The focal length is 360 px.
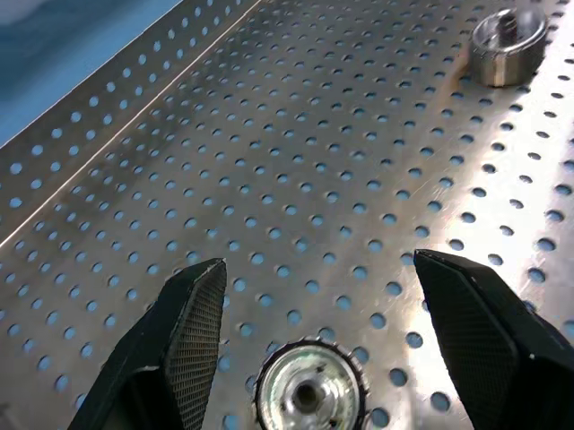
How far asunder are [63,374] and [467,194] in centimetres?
26.4

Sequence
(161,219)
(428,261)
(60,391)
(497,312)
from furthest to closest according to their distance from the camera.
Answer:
(161,219)
(60,391)
(428,261)
(497,312)

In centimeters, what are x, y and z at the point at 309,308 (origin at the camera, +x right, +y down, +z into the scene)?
(1.2, 5.1, 19.7)

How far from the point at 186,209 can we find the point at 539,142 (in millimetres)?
239

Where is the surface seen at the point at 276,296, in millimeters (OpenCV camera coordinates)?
(-6, 46, 205)

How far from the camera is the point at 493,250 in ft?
0.638

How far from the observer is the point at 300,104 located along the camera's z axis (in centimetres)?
28.8

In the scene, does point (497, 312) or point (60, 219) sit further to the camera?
point (60, 219)

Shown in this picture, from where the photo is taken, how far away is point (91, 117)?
11.62 inches

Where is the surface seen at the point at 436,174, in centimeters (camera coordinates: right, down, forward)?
(9.6, -2.8, 22.7)

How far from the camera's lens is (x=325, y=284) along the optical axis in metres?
0.203

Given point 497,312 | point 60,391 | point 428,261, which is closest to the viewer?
point 497,312

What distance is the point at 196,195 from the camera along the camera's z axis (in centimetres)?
25.7

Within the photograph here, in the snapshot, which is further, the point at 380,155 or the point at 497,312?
the point at 380,155

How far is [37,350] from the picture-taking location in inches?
8.48

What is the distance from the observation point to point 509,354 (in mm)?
61

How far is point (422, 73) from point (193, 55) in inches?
8.49

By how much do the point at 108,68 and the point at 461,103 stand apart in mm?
284

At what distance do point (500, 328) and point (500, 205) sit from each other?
0.169 m

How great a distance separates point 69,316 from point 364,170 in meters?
0.215

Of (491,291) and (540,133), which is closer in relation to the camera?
(491,291)

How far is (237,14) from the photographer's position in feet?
1.191

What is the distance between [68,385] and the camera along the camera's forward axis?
0.200m
